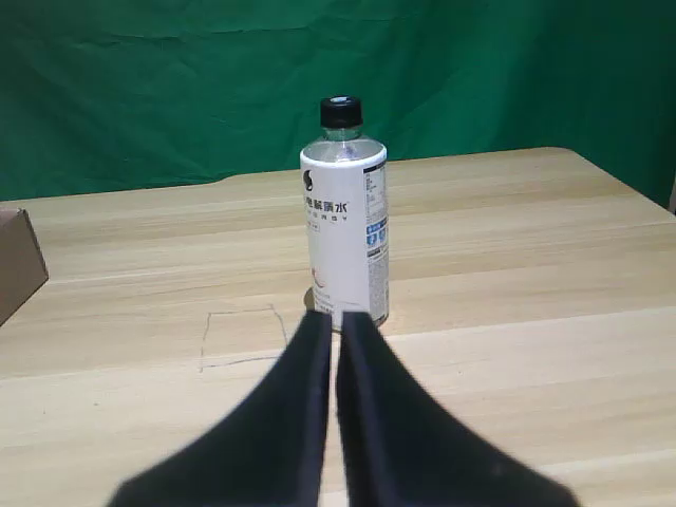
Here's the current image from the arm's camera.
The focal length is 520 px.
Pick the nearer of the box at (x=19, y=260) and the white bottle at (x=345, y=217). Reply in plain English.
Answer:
Comparing the box at (x=19, y=260) and the white bottle at (x=345, y=217), the smaller distance from the camera belongs to the white bottle.
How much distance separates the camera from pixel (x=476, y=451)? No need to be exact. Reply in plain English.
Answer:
The distance from the camera to pixel (x=476, y=451) comes out to 67 millimeters.
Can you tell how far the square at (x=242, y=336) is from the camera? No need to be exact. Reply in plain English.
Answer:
The camera is separated from the square at (x=242, y=336) by 440 millimeters.
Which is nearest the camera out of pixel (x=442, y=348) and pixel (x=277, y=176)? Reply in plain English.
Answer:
Looking at pixel (x=442, y=348) and pixel (x=277, y=176), what sits nearer the lens is pixel (x=442, y=348).
